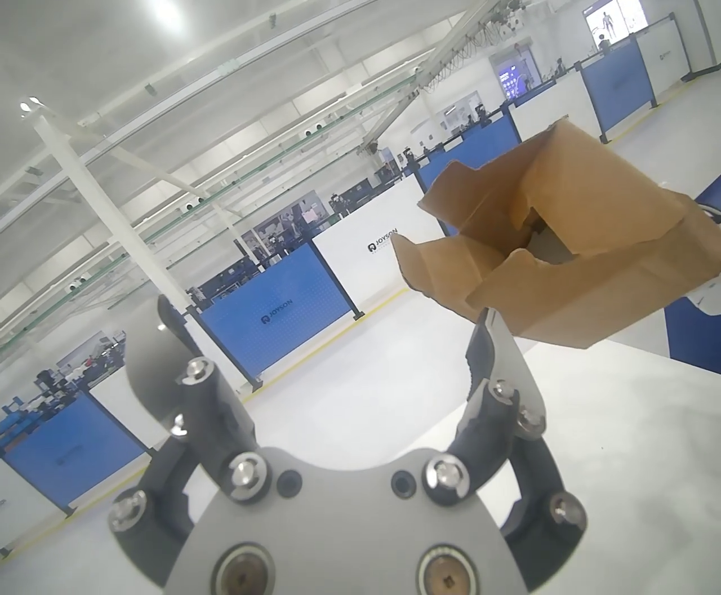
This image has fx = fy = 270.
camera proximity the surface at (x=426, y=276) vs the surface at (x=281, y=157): The surface at (x=426, y=276).
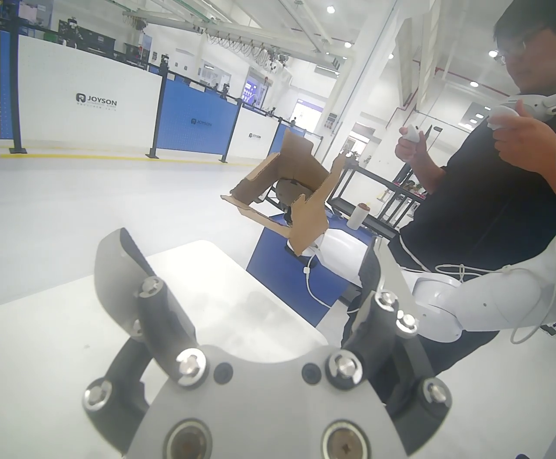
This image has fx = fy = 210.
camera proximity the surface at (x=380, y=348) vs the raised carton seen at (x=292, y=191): The surface at (x=380, y=348).
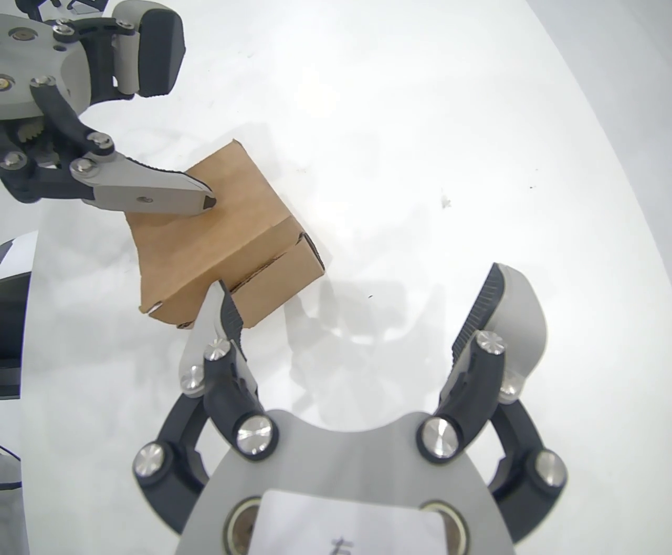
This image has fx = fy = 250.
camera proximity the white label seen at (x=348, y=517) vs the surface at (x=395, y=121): The white label seen at (x=348, y=517).
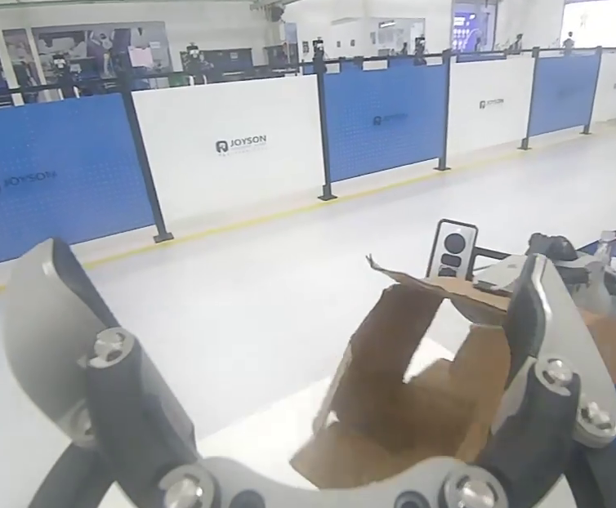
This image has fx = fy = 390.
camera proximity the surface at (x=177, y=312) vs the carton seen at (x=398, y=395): The carton seen at (x=398, y=395).
